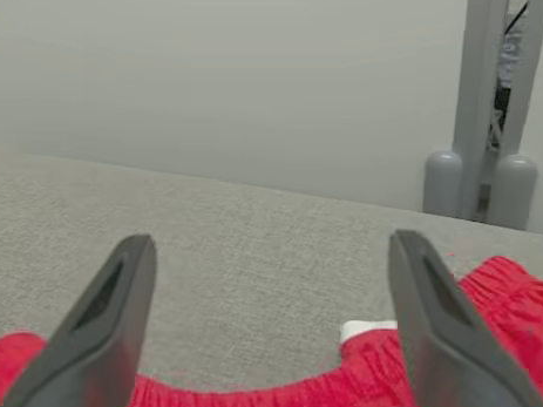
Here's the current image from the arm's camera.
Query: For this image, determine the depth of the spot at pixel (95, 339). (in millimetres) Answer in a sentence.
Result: The range from the camera to the spot at pixel (95, 339) is 78 mm.
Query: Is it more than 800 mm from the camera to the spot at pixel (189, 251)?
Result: Nope.
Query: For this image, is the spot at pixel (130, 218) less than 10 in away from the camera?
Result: Nope.
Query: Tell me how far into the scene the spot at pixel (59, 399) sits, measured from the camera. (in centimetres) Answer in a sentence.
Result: The camera sees the spot at pixel (59, 399) at a depth of 7.0 cm.
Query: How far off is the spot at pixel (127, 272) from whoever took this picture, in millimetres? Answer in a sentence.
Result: The depth of the spot at pixel (127, 272) is 93 mm.
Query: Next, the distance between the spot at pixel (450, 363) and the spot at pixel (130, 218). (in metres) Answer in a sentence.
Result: The actual distance between the spot at pixel (450, 363) and the spot at pixel (130, 218) is close to 0.302 m.
